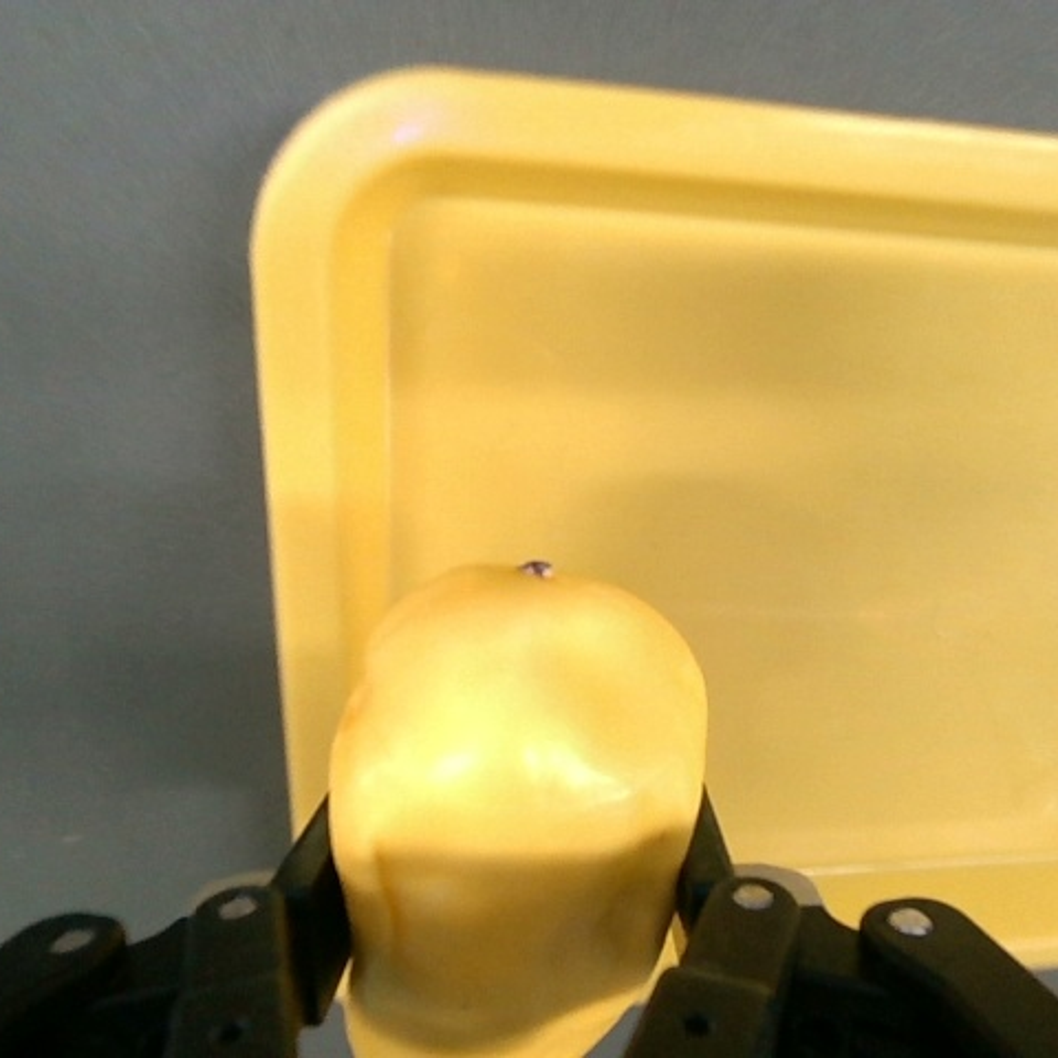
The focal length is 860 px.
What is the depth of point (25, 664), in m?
0.226
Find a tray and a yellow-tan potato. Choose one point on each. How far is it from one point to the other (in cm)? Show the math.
Tray: pixel (743, 142), depth ≈ 16.9 cm
Yellow-tan potato: pixel (523, 794), depth ≈ 12.2 cm
Difference across the image ≈ 12.3 cm
Depth difference = 16.9 - 12.2 = 4.7 cm
Distance = √(difference across the image² + depth difference²) = √(12.3² + 4.7²) = 13.2 cm
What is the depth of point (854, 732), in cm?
27.6
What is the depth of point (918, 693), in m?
0.272
